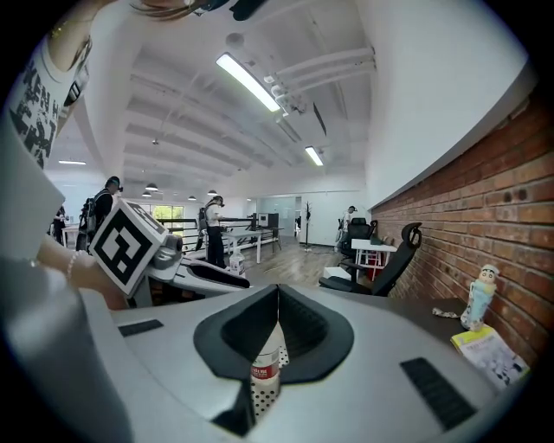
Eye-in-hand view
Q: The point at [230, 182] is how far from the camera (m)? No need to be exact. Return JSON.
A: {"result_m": 6.4}
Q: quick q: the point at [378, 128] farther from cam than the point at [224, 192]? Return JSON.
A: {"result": false}
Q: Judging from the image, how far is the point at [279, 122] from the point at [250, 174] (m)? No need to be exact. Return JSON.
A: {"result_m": 4.5}
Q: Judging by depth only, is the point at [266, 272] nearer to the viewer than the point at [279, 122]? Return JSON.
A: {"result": false}
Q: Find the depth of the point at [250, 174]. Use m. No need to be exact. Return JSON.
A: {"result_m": 6.3}
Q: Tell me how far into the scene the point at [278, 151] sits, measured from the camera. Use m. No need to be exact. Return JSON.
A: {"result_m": 4.3}
